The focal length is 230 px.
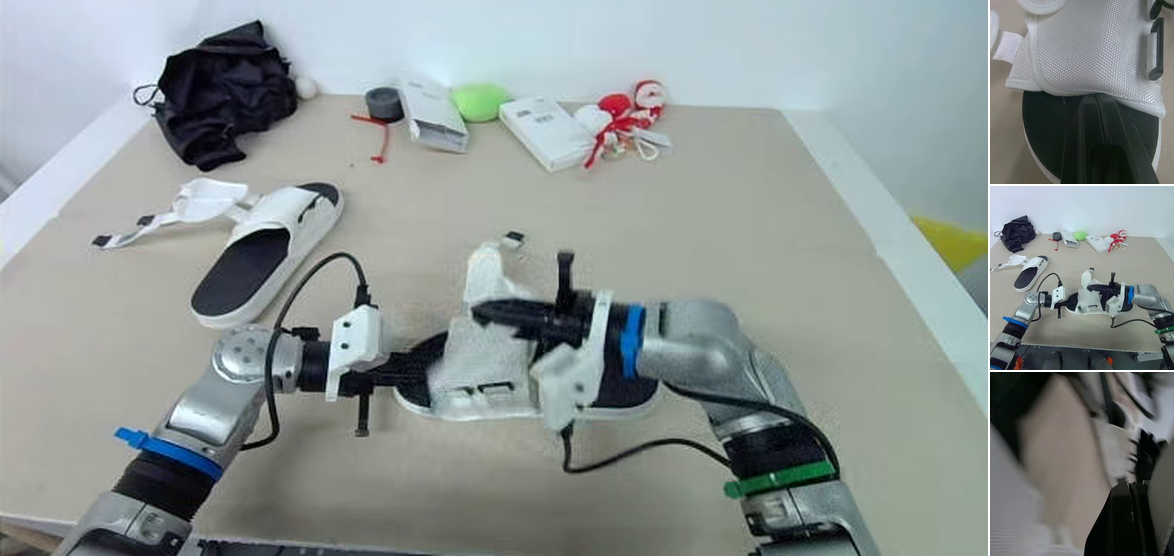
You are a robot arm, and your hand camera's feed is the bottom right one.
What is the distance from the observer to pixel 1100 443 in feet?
1.293

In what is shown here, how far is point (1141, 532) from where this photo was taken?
0.059 m

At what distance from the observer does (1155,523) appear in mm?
61

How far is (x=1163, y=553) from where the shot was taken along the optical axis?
2.17 inches

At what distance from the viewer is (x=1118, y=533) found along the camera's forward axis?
0.060m

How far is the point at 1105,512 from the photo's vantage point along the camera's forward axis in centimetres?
6.8
